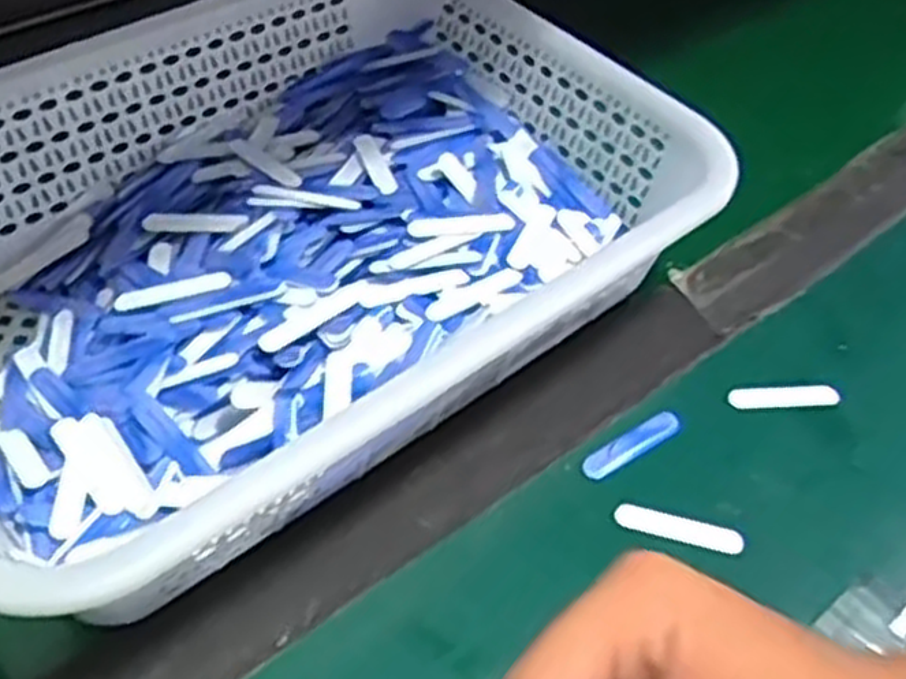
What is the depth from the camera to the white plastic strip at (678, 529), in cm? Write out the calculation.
Opposite edges: (613, 513), (744, 546)
Actual size across the view ≈ 5.5 cm
Size in the image = √((744 - 613)² + (546 - 513)²) = 135 px
Focal length ≈ 1010 px
Depth = focal length × actual size / size in the image = 1010 × 5.5 / 135 = 41.1 cm
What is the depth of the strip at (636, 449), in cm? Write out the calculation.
Opposite edges: (583, 474), (678, 416)
Actual size across the view ≈ 4.9 cm
Size in the image = √((678 - 583)² + (474 - 416)²) = 111 px
Depth = focal length × actual size / size in the image = 1010 × 4.9 / 111 = 44.6 cm
